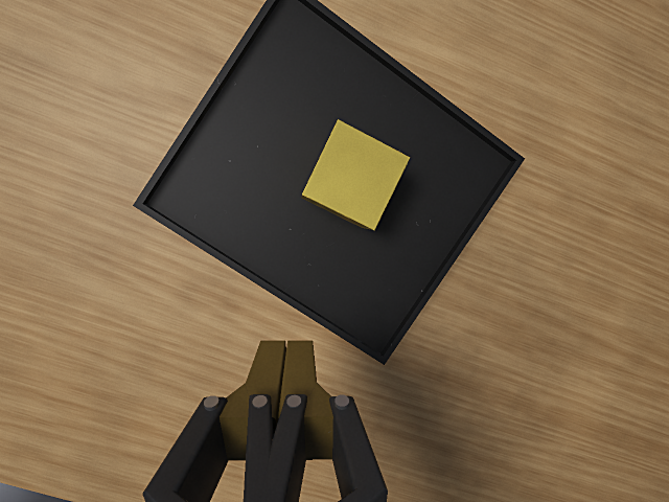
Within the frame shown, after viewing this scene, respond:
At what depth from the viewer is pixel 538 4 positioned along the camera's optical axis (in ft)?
0.884

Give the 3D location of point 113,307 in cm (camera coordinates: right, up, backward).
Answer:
(-15.2, -3.9, -26.2)

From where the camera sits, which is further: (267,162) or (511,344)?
(511,344)

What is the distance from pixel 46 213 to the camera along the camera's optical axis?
0.253 meters

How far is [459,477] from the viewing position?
0.978ft

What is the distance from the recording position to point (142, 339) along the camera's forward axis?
0.266m

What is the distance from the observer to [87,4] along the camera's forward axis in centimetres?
24.3

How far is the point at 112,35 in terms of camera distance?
9.70 inches

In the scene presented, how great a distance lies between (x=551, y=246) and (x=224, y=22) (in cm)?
28.0

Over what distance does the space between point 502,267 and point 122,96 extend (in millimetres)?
290

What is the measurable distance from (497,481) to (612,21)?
0.356 metres

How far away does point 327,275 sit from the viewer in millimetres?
271

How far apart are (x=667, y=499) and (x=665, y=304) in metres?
0.166

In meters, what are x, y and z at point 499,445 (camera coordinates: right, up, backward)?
(0.129, -0.152, -0.299)

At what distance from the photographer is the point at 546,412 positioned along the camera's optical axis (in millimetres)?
300
